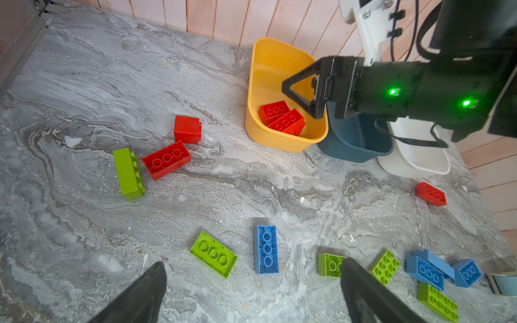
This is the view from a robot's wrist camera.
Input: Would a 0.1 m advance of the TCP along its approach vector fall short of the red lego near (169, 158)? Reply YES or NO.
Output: YES
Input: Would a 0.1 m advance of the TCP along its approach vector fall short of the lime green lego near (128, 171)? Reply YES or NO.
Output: YES
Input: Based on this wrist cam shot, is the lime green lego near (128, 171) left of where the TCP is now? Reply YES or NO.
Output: YES
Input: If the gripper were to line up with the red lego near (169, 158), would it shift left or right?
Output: Left
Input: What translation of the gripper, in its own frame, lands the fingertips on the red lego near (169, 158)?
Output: 0.134 m to the left, 0.035 m down, 0.200 m forward
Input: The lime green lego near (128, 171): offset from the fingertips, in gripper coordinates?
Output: 0.172 m to the left, 0.031 m down, 0.156 m forward
